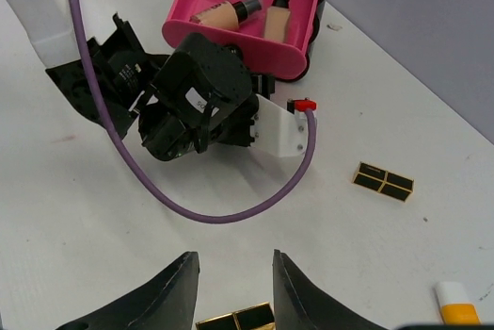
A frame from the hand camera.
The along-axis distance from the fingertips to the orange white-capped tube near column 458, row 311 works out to 3.4 inches.
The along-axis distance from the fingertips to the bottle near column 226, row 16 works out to 14.9 inches.
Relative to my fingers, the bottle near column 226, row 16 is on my left.
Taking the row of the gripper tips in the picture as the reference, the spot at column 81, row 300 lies below it.
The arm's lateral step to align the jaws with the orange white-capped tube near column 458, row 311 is 8.7 inches to the right.
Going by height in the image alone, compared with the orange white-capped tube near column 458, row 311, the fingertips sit higher.
